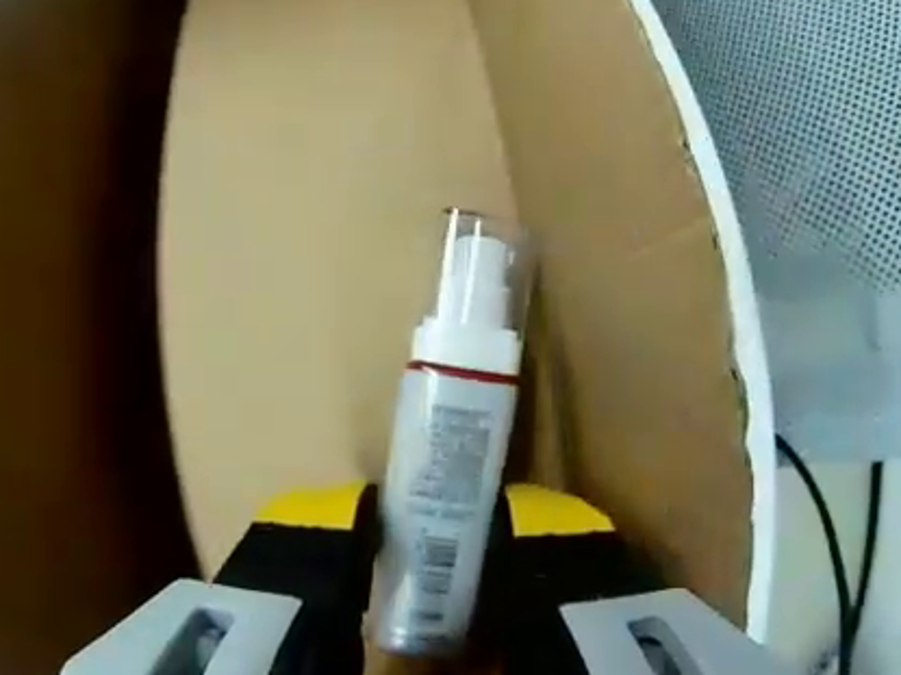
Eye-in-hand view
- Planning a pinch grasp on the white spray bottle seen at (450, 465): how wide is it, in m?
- Something like 0.026 m.
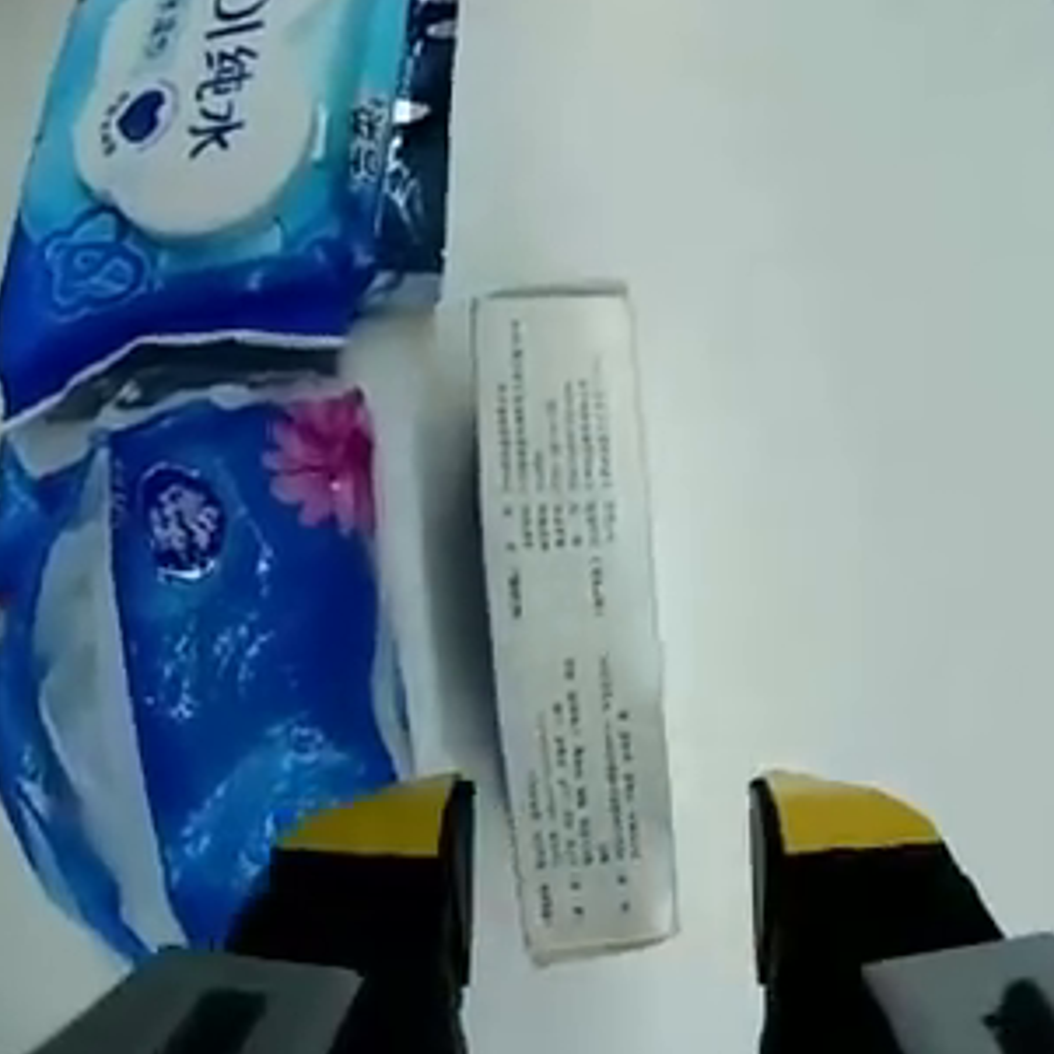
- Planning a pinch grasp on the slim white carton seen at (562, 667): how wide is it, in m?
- Something like 0.027 m.
